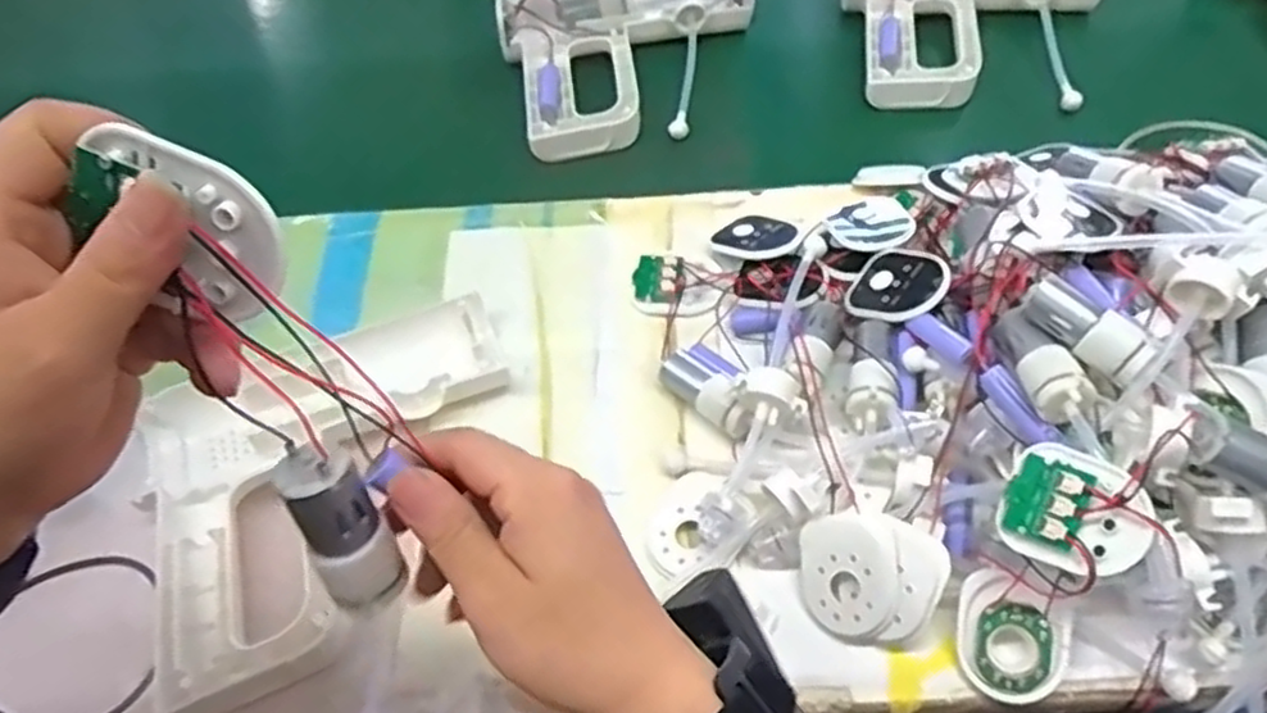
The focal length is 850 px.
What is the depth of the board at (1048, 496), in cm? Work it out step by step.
Endpoints: (1007, 482), (1086, 509)
Actual size ≈ 3.6 cm
Size in the image = √((1086 - 1007)² + (509 - 482)²) = 83 px
Depth = focal length · actual size / size in the image = 850 · 3.6 / 83 = 36.9 cm
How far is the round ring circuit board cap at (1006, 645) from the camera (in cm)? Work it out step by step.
Endpoints: (1005, 572), (1005, 704)
Actual size ≈ 6.3 cm
Size in the image = 704 - 572 = 132 px
Depth = focal length · actual size / size in the image = 850 · 6.3 / 132 = 40.6 cm
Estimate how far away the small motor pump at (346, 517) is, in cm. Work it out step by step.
Endpoints: (298, 445), (377, 602)
Actual size ≈ 5.6 cm
Size in the image = √((377 - 298)² + (602 - 445)²) = 176 px
Depth = focal length · actual size / size in the image = 850 · 5.6 / 176 = 27.0 cm
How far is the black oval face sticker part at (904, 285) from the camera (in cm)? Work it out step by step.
Endpoints: (848, 288), (949, 288)
Actual size ≈ 5.9 cm
Size in the image = 949 - 848 = 101 px
Depth = focal length · actual size / size in the image = 850 · 5.9 / 101 = 49.7 cm
